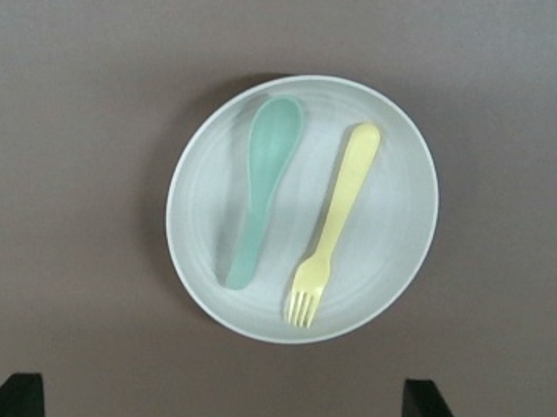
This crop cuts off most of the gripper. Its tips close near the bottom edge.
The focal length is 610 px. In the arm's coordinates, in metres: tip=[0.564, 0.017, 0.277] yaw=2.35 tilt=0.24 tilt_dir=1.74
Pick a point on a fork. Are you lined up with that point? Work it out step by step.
Fork: pixel (311, 278)
Where the gripper would land: (171, 194)
Error right in the image ≈ 0.102 m
Error up in the image ≈ -0.077 m
Image right, in the arm's axes = (cos(yaw), sin(yaw)) = (cos(2.35), sin(2.35)) = (-0.703, 0.711)
Image up, in the arm's axes = (-sin(yaw), cos(yaw)) = (-0.711, -0.703)
Move = error right · image right + error up · image up = 0.102 · (-0.703, 0.711) + (-0.077) · (-0.711, -0.703) = (-0.017, 0.127) m
New position = tip + move = (0.564, 0.017) + (-0.017, 0.127) = (0.547, 0.144) m
Length of the move = √((-0.017)² + 0.127²) = 0.128 m
Lined up (within 0.02 m)? 0.128 ≥ 0.02, so no
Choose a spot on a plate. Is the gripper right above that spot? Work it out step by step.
Plate: pixel (388, 232)
Where the gripper would land: (171, 194)
Error right in the image ≈ 0.165 m
Error up in the image ≈ -0.046 m
Image right, in the arm's axes = (cos(yaw), sin(yaw)) = (cos(2.35), sin(2.35)) = (-0.703, 0.711)
Image up, in the arm's axes = (-sin(yaw), cos(yaw)) = (-0.711, -0.703)
Move = error right · image right + error up · image up = 0.165 · (-0.703, 0.711) + (-0.046) · (-0.711, -0.703) = (-0.083, 0.150) m
New position = tip + move = (0.564, 0.017) + (-0.083, 0.150) = (0.481, 0.167) m
Length of the move = √((-0.083)² + 0.150²) = 0.171 m
Lined up (within 0.02 m)? 0.171 ≥ 0.02, so no
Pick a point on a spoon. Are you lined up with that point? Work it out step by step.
Spoon: pixel (276, 129)
Where the gripper would land: (171, 194)
Error right in the image ≈ 0.075 m
Error up in the image ≈ 0.040 m
Image right, in the arm's axes = (cos(yaw), sin(yaw)) = (cos(2.35), sin(2.35)) = (-0.703, 0.711)
Image up, in the arm's axes = (-sin(yaw), cos(yaw)) = (-0.711, -0.703)
Move = error right · image right + error up · image up = 0.075 · (-0.703, 0.711) + 0.040 · (-0.711, -0.703) = (-0.081, 0.025) m
New position = tip + move = (0.564, 0.017) + (-0.081, 0.025) = (0.483, 0.042) m
Length of the move = √((-0.081)² + 0.025²) = 0.085 m
Lined up (within 0.02 m)? 0.085 ≥ 0.02, so no
